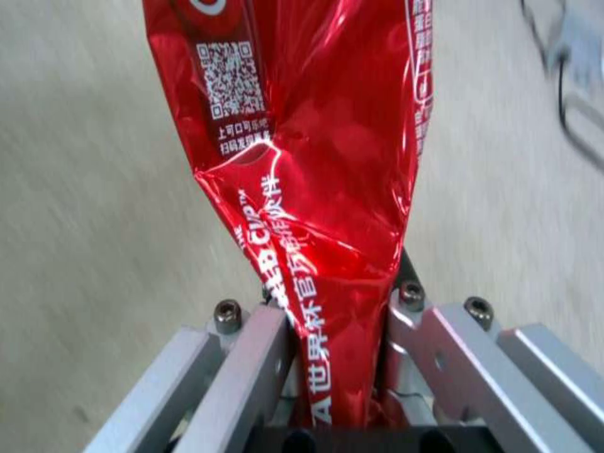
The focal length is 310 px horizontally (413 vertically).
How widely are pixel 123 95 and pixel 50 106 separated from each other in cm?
8.2

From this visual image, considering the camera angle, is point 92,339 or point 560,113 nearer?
point 92,339

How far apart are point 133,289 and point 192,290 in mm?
61

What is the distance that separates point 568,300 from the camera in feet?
1.69

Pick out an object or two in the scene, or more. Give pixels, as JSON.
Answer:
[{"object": "crushed red soda can", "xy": [314, 189]}]

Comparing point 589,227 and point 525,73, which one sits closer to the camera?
point 589,227

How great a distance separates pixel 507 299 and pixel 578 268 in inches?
7.95

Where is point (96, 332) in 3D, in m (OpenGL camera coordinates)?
(-0.207, -0.080, -0.300)

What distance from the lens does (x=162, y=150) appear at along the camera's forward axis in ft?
1.32

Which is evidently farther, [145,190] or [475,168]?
[475,168]

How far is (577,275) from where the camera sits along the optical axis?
1.797 feet

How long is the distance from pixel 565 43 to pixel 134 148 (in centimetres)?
110.6

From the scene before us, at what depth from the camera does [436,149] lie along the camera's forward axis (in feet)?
1.88

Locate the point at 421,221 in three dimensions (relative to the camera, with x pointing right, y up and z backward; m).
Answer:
(0.186, 0.004, -0.487)

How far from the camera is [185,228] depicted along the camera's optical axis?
36.9 centimetres

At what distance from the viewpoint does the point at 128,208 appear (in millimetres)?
358

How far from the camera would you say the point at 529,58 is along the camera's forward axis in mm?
853

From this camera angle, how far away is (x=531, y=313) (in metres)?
0.48
